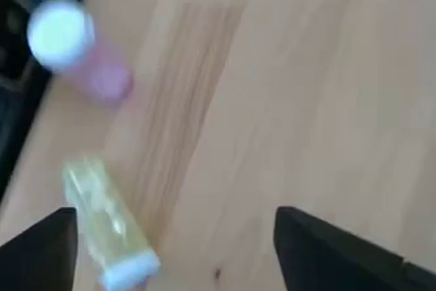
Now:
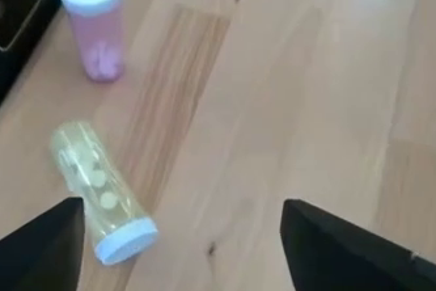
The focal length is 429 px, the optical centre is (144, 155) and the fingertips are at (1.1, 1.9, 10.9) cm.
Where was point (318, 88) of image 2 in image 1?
[343, 81]
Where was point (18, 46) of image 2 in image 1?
[33, 79]
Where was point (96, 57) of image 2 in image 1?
[97, 84]
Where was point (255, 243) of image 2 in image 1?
[264, 263]
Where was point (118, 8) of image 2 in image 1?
[93, 49]
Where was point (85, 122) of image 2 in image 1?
[92, 153]
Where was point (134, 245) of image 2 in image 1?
[138, 275]
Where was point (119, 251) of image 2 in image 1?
[124, 281]
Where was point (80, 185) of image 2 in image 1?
[93, 210]
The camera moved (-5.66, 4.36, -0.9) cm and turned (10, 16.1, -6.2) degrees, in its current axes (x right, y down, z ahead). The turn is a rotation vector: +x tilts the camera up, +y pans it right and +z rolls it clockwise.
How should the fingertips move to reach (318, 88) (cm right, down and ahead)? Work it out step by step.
Match in image 1: (343, 81)
Lens distortion: small
With the camera's turn undone = (343, 81) rotated by (-10, -16.1, 6.2) degrees = (211, 174)
Parallax in x = 211 - 318 = -107 px
Pixels from centre = 211 - 144 = 67 px
Depth = (focal length * move right - pixels from centre * move ahead) / parallax = (429 * (-5.66) - 67 * (-0.9)) / (-107) = (-2428.14 - (-60.3)) / (-107) = -2367.84 / (-107) = 22.1 cm
Right of the camera = (x - centre x) * depth / focal length = (318 - 144) * 22.1 / 429 = 9.0 cm
Down from the camera = (y - centre y) * depth / focal length = (88 - 155) * 22.1 / 429 = -3.5 cm
From the fingertips = (right, down, depth) - fingertips = (9.0, -3.5, 22.1) - (1.1, 1.9, 10.9) = (7.9, -5.4, 11.2) cm
Between the fingers? no
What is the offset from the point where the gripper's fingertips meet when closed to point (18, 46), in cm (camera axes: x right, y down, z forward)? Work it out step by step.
Match in image 1: (33, 79)
Lens distortion: small
With the camera's turn undone = (33, 79) rotated by (-10, -16.1, 6.2) degrees = (-100, 131)
Parallax in x = -100 - 18 = -118 px
Pixels from centre = -100 - 144 = -244 px
Depth = (focal length * move right - pixels from centre * move ahead) / parallax = (429 * (-5.66) - (-244) * (-0.9)) / (-118) = (-2428.14 - 219.6) / (-118) = -2647.74 / (-118) = 22.4 cm
Right of the camera = (x - centre x) * depth / focal length = (18 - 144) * 22.4 / 429 = -6.6 cm
Down from the camera = (y - centre y) * depth / focal length = (46 - 155) * 22.4 / 429 = -5.7 cm
From the fingertips = (right, down, depth) - fingertips = (-6.6, -5.7, 22.4) - (1.1, 1.9, 10.9) = (-7.7, -7.6, 11.5) cm
Between the fingers? no
